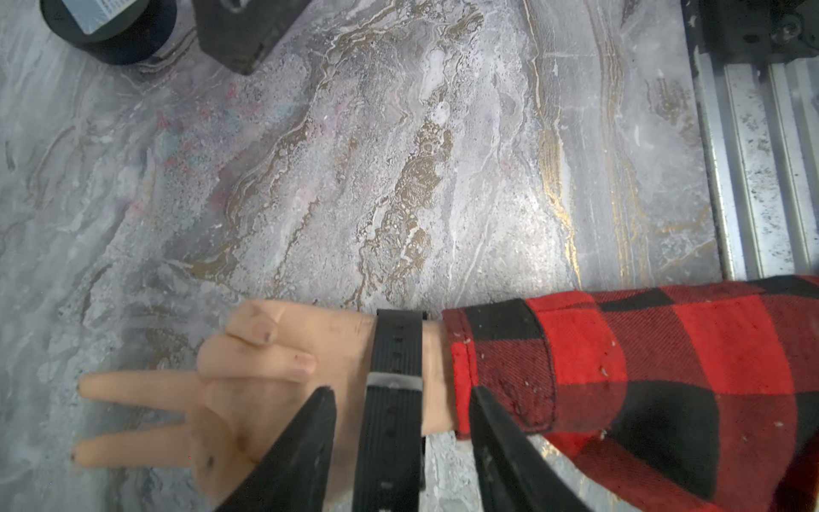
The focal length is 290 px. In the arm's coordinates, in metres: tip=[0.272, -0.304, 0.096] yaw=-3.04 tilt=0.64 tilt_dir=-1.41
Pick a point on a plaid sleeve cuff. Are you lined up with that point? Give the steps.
Plaid sleeve cuff: at (499, 347)
Where the gripper would land if it went straight down: (404, 392)
Gap right in the picture ≈ 0.040 m
Gap up in the picture ≈ 0.013 m
Picture right, in the arm's axes = (cos(yaw), sin(yaw)) = (cos(-3.04), sin(-3.04)) = (-0.995, -0.101)
Picture up, in the arm's axes = (-sin(yaw), cos(yaw)) = (0.101, -0.995)
Move = gap right × picture right + gap up × picture up = 0.040 × (-0.995, -0.101) + 0.013 × (0.101, -0.995) = (-0.038, -0.017) m
Goal = tip + move = (0.272, -0.304) + (-0.038, -0.017) = (0.234, -0.321) m
Distance to move = √((-0.038)² + (-0.017)²) = 0.042 m
Lined up (within 0.02 m)? 0.042 ≥ 0.02, so no
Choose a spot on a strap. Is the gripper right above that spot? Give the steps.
Strap: at (388, 468)
Where the gripper would land if it went straight down: (404, 392)
Gap right in the picture ≈ -0.005 m
Gap up in the picture ≈ -0.019 m
Picture right, in the arm's axes = (cos(yaw), sin(yaw)) = (cos(-3.04), sin(-3.04)) = (-0.995, -0.101)
Picture up, in the arm's axes = (-sin(yaw), cos(yaw)) = (0.101, -0.995)
Move = gap right × picture right + gap up × picture up = -0.005 × (-0.995, -0.101) + (-0.019) × (0.101, -0.995) = (0.003, 0.019) m
Goal = tip + move = (0.272, -0.304) + (0.003, 0.019) = (0.275, -0.285) m
Distance to move = √(0.003² + 0.019²) = 0.019 m
Lined up (within 0.02 m)? 0.019 < 0.02, so yes
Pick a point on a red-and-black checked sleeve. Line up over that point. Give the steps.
Red-and-black checked sleeve: at (666, 382)
Where the gripper would land if it went straight down: (404, 392)
Gap right in the picture ≈ 0.109 m
Gap up in the picture ≈ 0.000 m
Picture right, in the arm's axes = (cos(yaw), sin(yaw)) = (cos(-3.04), sin(-3.04)) = (-0.995, -0.101)
Picture up, in the arm's axes = (-sin(yaw), cos(yaw)) = (0.101, -0.995)
Move = gap right × picture right + gap up × picture up = 0.109 × (-0.995, -0.101) + 0.000 × (0.101, -0.995) = (-0.108, -0.011) m
Goal = tip + move = (0.272, -0.304) + (-0.108, -0.011) = (0.164, -0.315) m
Distance to move = √((-0.108)² + (-0.011)²) = 0.109 m
Lined up to begin with (within 0.02 m)? 0.109 ≥ 0.02, so no
